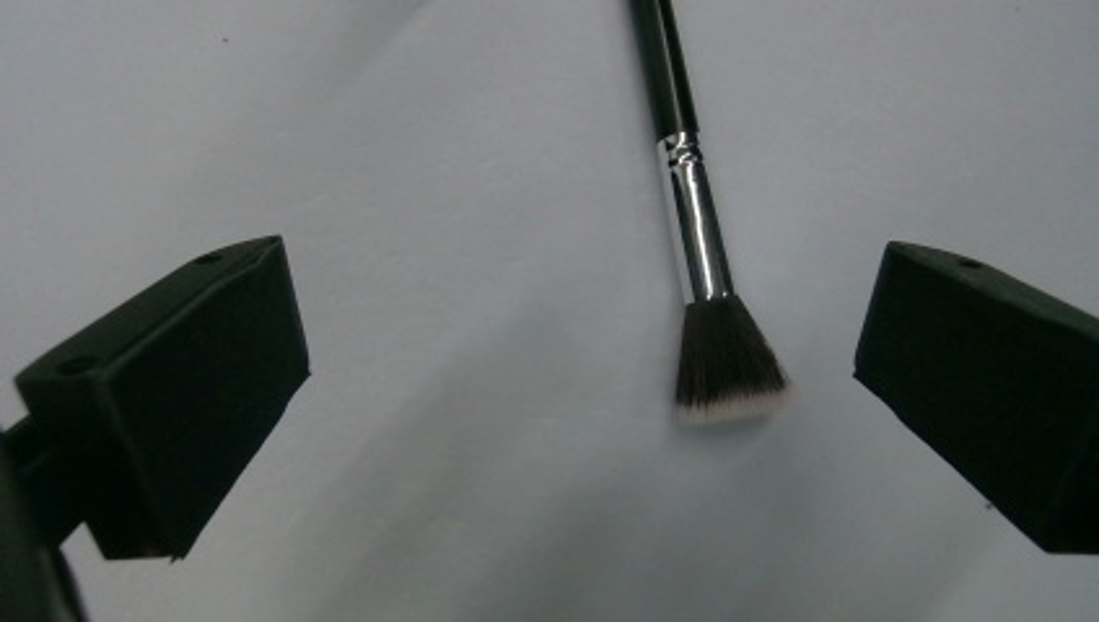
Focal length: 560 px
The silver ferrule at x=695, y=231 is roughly 0.011 meters across.
